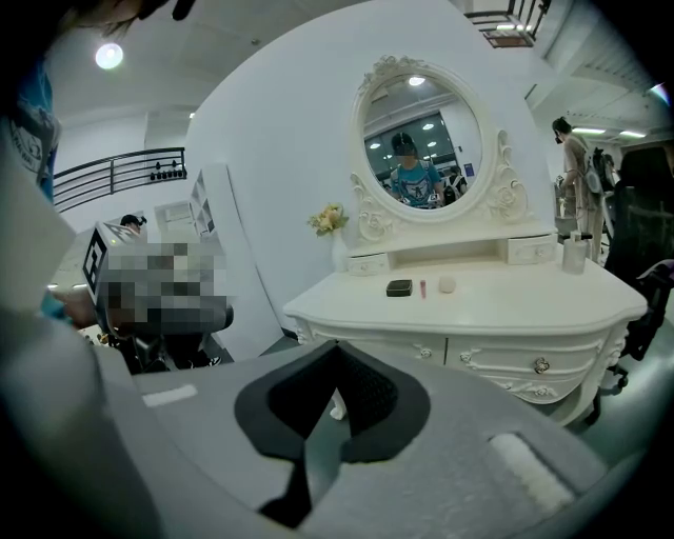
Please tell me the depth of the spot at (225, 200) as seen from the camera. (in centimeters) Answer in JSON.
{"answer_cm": 124.9}
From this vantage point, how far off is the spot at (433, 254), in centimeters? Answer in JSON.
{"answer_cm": 55.4}
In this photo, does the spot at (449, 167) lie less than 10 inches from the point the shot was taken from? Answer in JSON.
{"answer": false}
